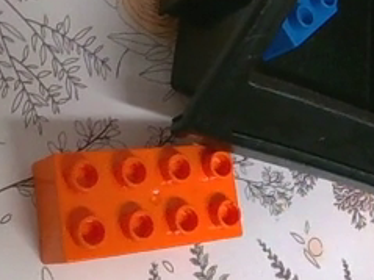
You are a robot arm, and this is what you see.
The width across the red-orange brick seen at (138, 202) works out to 1.2 inches.
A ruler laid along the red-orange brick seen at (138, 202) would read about 2.6 inches.
